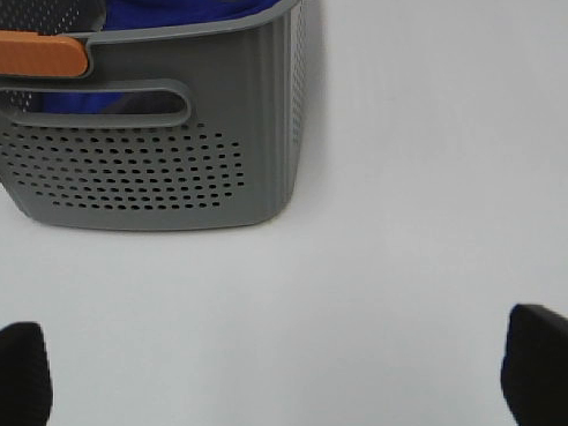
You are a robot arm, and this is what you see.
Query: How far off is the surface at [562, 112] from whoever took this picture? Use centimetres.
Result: 53.0 centimetres from the camera.
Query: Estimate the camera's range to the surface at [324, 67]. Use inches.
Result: The camera is 23.0 inches from the surface at [324, 67].
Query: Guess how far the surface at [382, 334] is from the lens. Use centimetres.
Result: 39.3 centimetres or so.
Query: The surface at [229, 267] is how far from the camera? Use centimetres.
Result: About 43.0 centimetres from the camera.
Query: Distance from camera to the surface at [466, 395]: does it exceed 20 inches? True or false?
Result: False
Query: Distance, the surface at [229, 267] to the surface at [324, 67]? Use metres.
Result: About 0.259 metres, straight-line.
